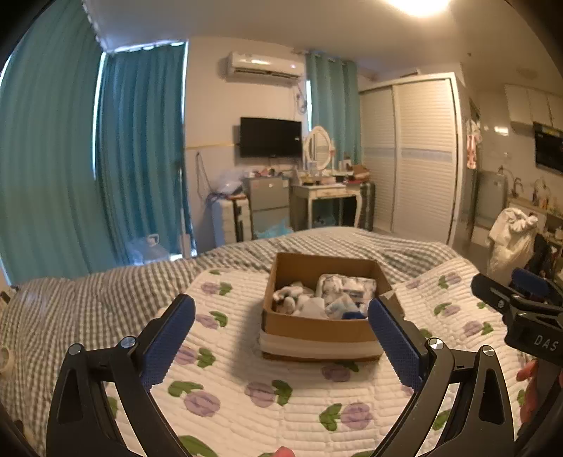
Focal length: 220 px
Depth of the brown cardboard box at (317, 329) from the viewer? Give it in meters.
0.274 meters

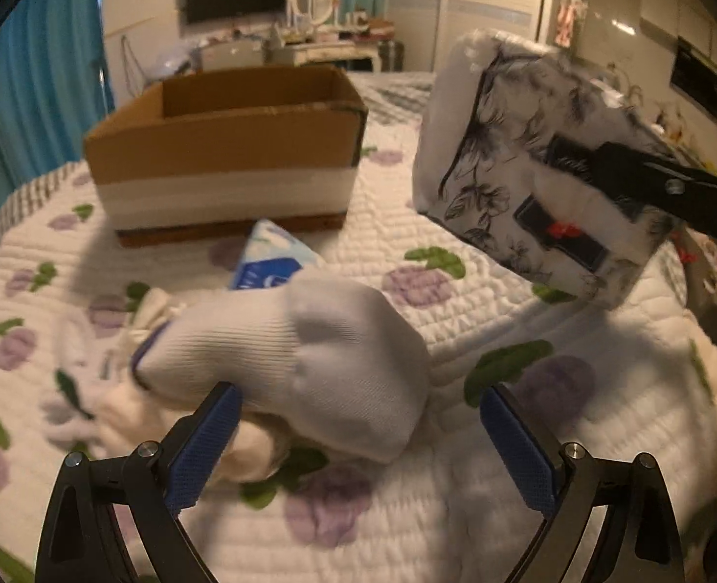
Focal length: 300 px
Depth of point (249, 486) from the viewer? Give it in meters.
0.127 meters

